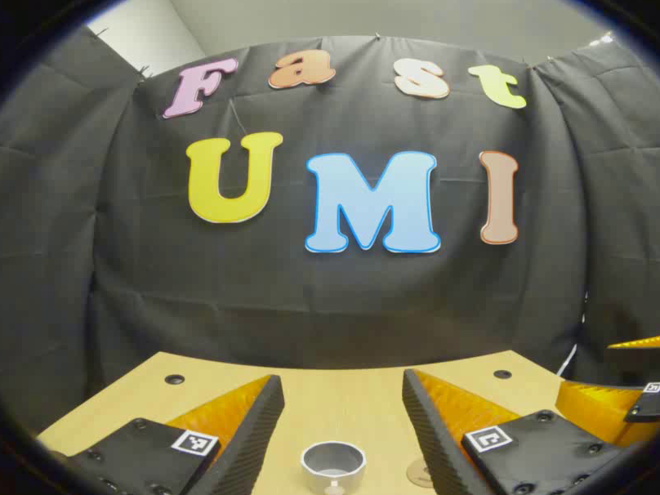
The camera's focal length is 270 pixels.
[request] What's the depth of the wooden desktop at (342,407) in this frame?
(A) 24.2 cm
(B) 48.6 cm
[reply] B
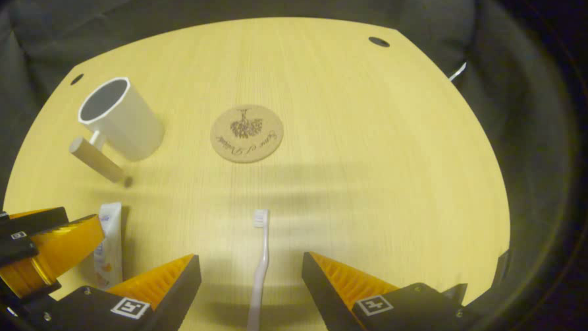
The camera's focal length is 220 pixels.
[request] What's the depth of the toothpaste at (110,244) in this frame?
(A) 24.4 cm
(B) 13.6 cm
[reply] B
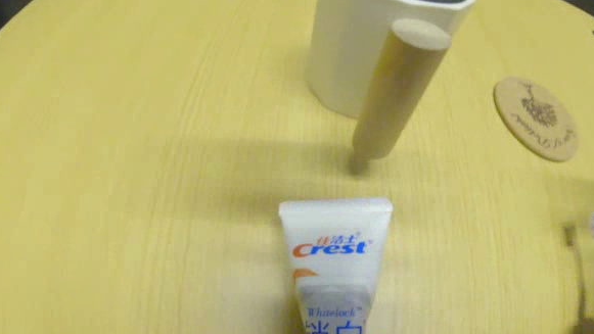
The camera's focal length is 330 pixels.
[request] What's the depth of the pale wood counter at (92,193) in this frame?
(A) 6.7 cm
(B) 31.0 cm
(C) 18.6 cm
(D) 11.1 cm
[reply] C
